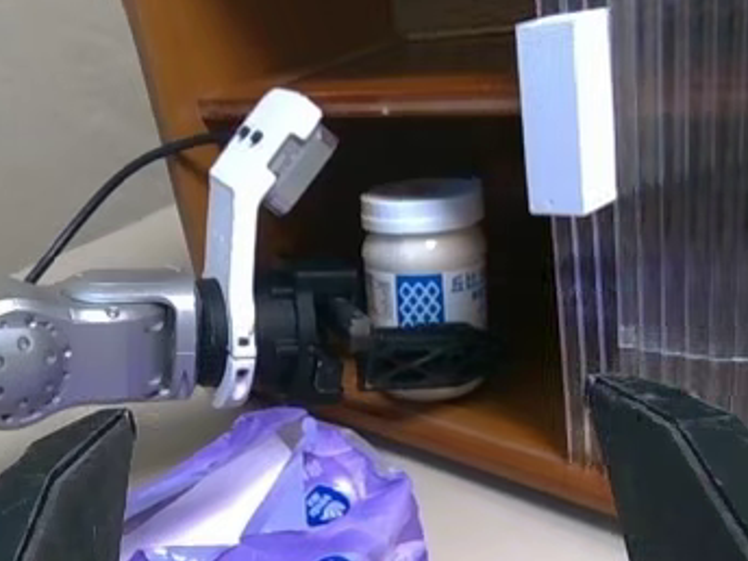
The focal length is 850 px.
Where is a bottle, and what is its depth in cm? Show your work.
Location: (425, 242)
Opposite edges: (424, 179), (424, 322)
Span in the image = 322 - 179 = 143 px
Real span ~ 6.3 cm
Depth = focal length * real span / span in the image = 850 * 6.3 / 143 = 37.4 cm
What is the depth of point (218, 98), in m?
0.41
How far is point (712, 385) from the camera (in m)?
0.28
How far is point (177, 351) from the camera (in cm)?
35.0
